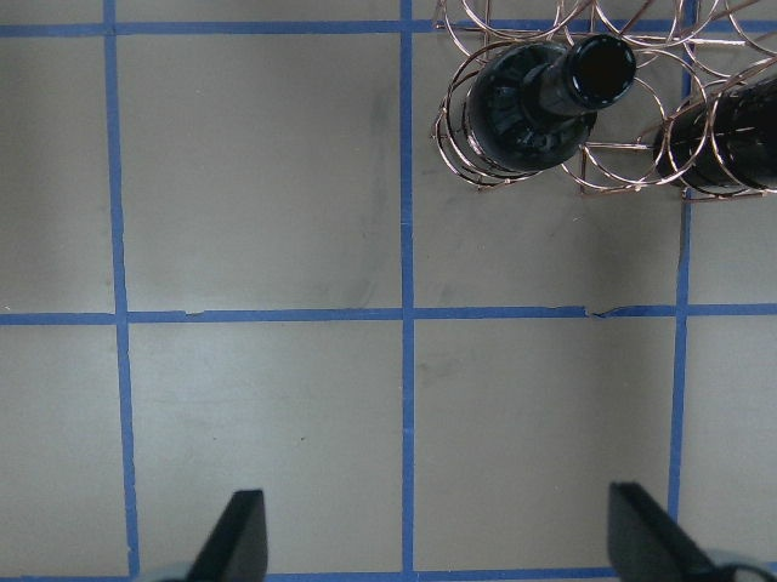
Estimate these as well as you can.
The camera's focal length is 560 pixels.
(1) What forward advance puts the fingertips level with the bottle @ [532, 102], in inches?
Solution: About 5.1 inches, forward only.
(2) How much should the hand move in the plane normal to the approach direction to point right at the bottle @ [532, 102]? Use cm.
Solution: Shift 5.7 centimetres right and 14.0 centimetres up.
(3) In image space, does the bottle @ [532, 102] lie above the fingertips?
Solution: Yes.
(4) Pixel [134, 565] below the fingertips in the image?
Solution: Yes.
